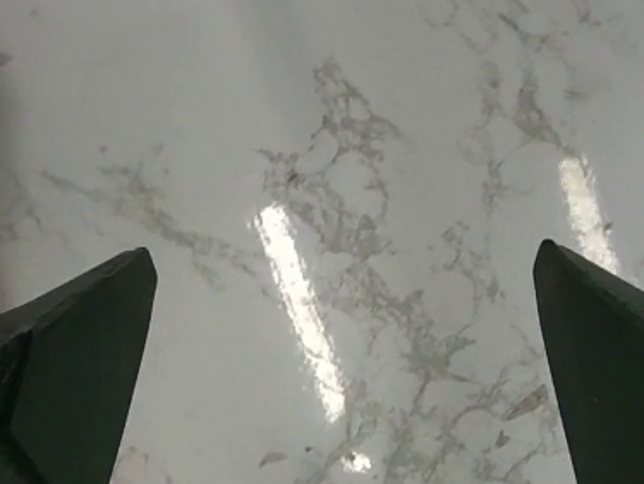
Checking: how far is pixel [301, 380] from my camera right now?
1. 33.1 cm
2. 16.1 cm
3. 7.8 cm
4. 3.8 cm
1
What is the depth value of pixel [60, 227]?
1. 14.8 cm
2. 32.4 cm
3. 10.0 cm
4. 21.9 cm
2
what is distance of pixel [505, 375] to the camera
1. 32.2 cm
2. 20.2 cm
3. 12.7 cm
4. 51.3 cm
1
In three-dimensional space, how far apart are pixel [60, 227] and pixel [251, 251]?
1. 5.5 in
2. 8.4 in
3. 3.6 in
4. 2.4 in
3
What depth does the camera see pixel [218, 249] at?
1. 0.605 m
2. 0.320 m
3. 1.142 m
2
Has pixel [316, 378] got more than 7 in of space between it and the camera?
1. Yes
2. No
1
